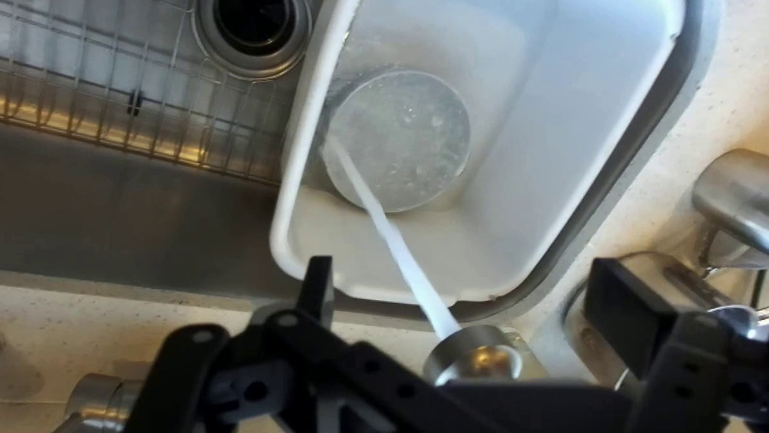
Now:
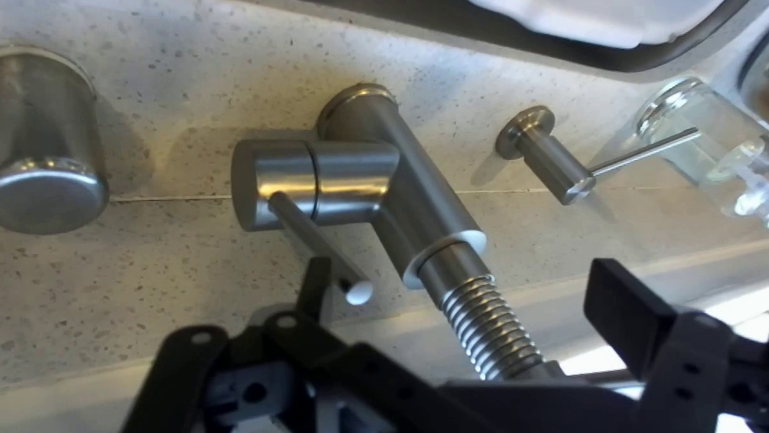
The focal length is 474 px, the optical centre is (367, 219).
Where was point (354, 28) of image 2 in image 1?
[183, 306]
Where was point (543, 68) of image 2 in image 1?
[352, 325]
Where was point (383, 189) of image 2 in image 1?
hidden
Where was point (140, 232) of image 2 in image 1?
[18, 429]
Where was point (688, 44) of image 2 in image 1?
[509, 302]
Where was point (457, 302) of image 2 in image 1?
out of view
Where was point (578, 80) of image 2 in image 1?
[390, 332]
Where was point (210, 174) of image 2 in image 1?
hidden
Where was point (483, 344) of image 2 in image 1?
out of view
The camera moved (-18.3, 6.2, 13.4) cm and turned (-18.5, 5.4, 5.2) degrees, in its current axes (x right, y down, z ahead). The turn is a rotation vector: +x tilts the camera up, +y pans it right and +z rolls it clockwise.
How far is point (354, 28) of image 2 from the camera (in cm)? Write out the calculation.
Same point in image 1: (183, 306)
Lens distortion: small
Without the rotation = (183, 306) rotated by (18.5, -5.4, -5.2) degrees = (134, 171)
Shift in x = 134 - 354 = -220 px
Pixels from centre = 134 - 367 = -233 px
Depth = (focal length * move right - pixels from centre * move ahead) / shift = (474 * (-18.3) - (-233) * 13.4) / (-220) = (-8674.2 - (-3122.2)) / (-220) = -5552 / (-220) = 25.2 cm
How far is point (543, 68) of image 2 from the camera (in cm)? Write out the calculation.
Same point in image 1: (352, 325)
Lens distortion: small
Without the rotation = (352, 325) rotated by (18.5, -5.4, -5.2) degrees = (310, 173)
Shift in x = 310 - 543 = -233 px
Pixels from centre = 310 - 367 = -57 px
Depth = (focal length * move right - pixels from centre * move ahead) / shift = (474 * (-18.3) - (-57) * 13.4) / (-233) = (-8674.2 - (-763.8)) / (-233) = -7910.4 / (-233) = 34.0 cm
